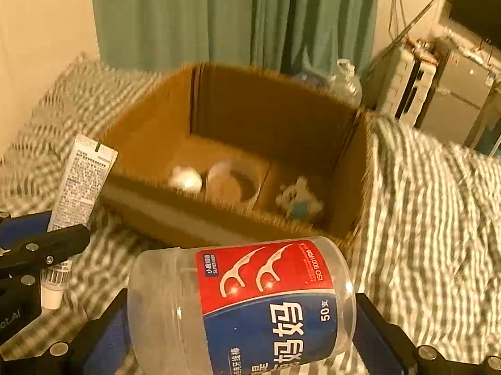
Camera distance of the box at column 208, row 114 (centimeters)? 44.1 cm
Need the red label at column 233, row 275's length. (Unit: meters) 0.047 m
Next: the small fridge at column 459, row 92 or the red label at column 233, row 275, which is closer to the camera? the red label
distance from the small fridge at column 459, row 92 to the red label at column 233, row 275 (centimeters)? 210.6 cm
